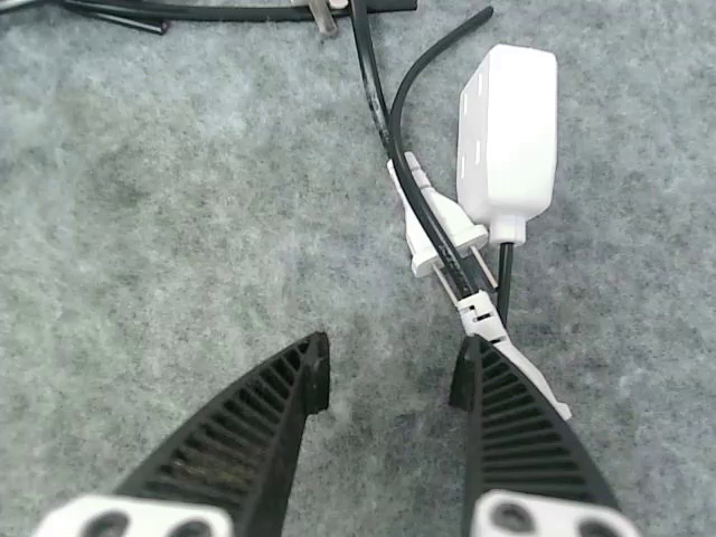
How far off is the surface at (225,302) from the white plug located at (422,248)?
a) 59 mm
b) 40 mm
Answer:
a
distance from the surface at (392,253) to the surface at (452,203)?
a) 38 mm
b) 23 mm
Answer:
b
Based on this photo, what's the distance between the surface at (200,131) and the surface at (619,487)?
a) 83 mm
b) 43 mm
c) 160 mm
d) 311 mm
Answer:
c
I need to know if the white plug located at (422,248) is closer than 300 mm to the camera.
a) Yes
b) No
Answer:
a
